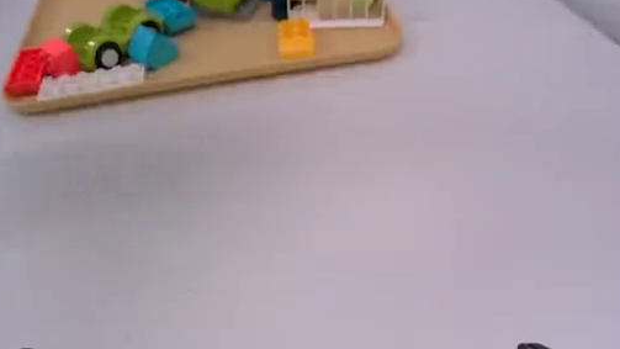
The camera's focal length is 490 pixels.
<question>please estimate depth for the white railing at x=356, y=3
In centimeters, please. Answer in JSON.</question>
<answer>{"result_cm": 47.7}</answer>
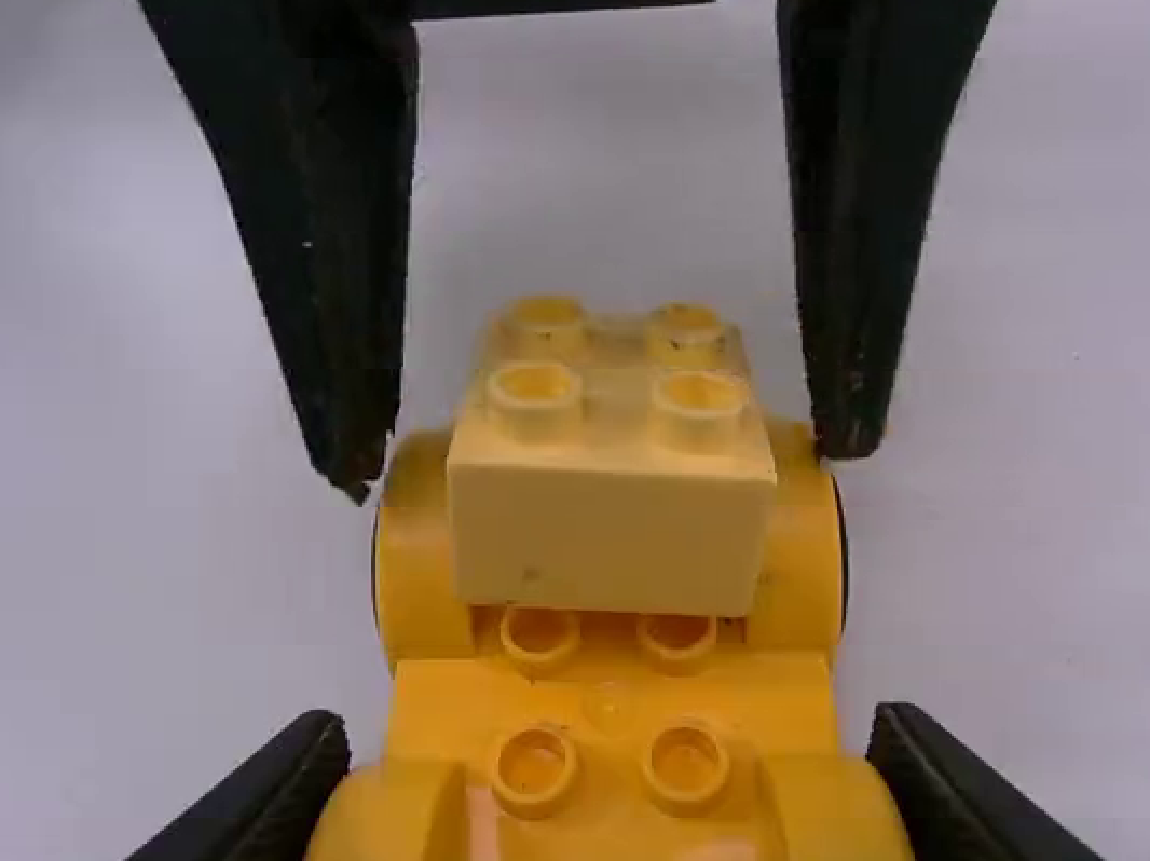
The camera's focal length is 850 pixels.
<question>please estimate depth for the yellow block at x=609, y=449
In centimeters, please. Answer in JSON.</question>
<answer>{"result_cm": 8.5}</answer>
